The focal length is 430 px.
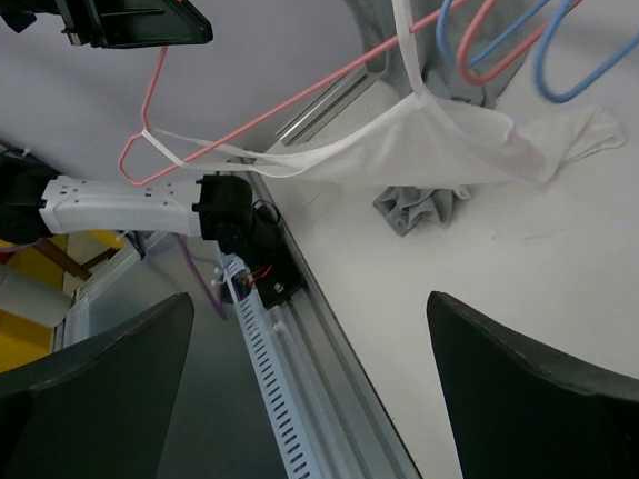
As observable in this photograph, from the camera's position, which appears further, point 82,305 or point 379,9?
point 82,305

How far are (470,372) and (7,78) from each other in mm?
800

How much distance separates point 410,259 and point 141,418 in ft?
1.46

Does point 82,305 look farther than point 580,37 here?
Yes

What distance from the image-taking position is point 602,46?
536mm

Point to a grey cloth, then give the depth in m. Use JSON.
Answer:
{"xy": [422, 208], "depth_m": 0.513}

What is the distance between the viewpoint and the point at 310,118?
0.76 m

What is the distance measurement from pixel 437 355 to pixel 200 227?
46.6 cm

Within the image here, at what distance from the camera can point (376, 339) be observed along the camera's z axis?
491 millimetres

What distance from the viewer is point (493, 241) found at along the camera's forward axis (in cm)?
47.7

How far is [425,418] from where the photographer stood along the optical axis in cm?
41.6

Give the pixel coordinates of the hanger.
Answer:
(286, 103)

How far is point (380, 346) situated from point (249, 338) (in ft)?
0.66

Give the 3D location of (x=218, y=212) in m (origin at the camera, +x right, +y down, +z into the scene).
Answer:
(-0.128, -0.033, 0.547)

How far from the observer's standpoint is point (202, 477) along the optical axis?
51.6 centimetres

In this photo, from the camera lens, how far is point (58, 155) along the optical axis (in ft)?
2.47

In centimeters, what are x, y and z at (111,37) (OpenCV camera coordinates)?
(-16.2, -15.8, 33.7)

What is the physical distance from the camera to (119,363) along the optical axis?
9.3cm

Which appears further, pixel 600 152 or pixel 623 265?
pixel 600 152
